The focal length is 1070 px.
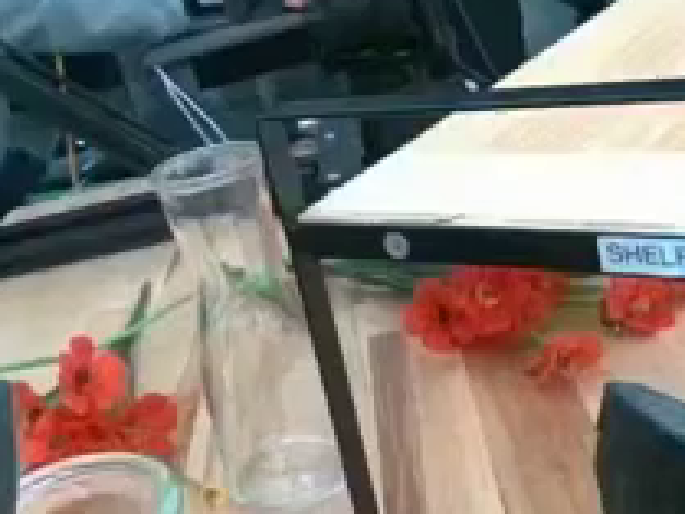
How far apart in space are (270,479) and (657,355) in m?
0.18

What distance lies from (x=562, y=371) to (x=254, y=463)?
0.14 metres

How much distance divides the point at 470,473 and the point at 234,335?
109 mm

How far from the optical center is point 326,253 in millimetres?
303

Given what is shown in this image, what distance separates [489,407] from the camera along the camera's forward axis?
47.6cm

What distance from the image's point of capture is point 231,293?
1.376ft

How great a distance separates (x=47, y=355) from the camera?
62.7 centimetres

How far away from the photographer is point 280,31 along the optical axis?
1.836 ft

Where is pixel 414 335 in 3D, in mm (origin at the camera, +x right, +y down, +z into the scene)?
(32, 38, 518)

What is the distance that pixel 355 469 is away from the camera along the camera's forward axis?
0.34 m

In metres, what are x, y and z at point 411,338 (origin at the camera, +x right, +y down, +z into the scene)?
(0.033, 0.042, 0.555)

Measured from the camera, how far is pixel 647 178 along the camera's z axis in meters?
0.28

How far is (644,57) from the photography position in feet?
1.32

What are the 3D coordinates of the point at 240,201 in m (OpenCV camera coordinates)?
(-0.040, -0.021, 0.406)

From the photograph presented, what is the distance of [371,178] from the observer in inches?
12.91
